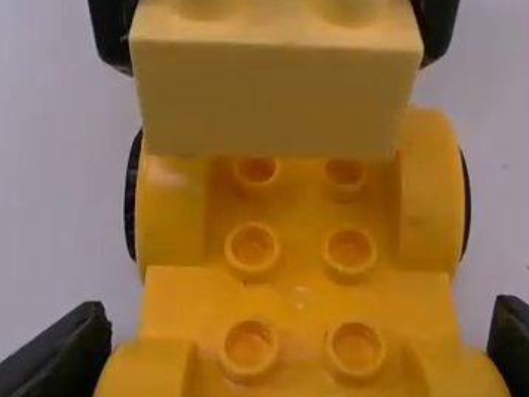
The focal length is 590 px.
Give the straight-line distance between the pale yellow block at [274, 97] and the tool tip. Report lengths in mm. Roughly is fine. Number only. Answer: 43
